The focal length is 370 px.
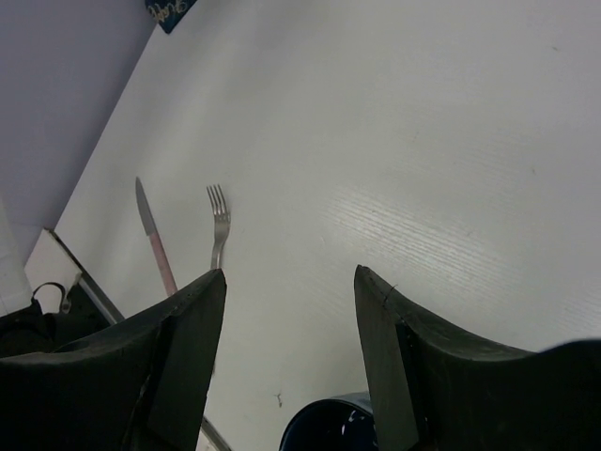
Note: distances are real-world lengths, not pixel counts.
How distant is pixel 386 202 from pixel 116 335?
0.934ft

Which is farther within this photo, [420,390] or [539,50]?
[539,50]

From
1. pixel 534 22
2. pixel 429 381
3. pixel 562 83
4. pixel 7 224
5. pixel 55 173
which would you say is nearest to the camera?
pixel 429 381

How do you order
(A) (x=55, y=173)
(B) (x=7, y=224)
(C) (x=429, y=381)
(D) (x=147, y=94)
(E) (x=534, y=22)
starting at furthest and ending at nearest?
(A) (x=55, y=173)
(D) (x=147, y=94)
(B) (x=7, y=224)
(E) (x=534, y=22)
(C) (x=429, y=381)

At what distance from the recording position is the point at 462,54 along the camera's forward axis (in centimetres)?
32.9

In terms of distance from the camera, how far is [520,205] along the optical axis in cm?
27.6

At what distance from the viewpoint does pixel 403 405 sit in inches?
3.11

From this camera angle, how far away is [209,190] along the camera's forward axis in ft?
1.540

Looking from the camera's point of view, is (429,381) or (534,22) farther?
(534,22)

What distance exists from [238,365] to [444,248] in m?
0.234

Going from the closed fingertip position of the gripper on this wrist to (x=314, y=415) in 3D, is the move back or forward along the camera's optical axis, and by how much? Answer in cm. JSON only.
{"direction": "forward", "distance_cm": 10.0}

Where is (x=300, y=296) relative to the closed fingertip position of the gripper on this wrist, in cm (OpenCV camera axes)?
(0.3, 4.7, 21.2)

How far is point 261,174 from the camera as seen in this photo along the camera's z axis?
0.431 m

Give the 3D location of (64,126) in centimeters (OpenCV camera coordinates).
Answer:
(-42.1, -18.0, 64.9)

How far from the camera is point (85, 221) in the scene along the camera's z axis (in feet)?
2.072

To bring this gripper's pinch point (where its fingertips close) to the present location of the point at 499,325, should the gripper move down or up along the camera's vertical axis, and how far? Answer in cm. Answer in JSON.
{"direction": "down", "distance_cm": 5.1}

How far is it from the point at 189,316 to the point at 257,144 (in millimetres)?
366

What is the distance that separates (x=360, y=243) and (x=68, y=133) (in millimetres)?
597

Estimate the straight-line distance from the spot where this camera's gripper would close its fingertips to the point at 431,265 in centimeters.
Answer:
18.8

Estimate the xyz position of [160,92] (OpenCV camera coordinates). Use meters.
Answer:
(-0.233, -0.222, 0.604)

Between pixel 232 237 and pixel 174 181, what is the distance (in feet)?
0.502

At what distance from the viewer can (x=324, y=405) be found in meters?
0.240

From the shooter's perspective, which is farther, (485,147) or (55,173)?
(55,173)

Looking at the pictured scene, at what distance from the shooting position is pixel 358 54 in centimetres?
39.5

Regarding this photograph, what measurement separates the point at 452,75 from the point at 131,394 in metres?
0.352

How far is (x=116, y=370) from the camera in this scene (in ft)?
0.208

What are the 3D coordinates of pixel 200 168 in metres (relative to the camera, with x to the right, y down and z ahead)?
(-0.136, -0.080, 0.495)
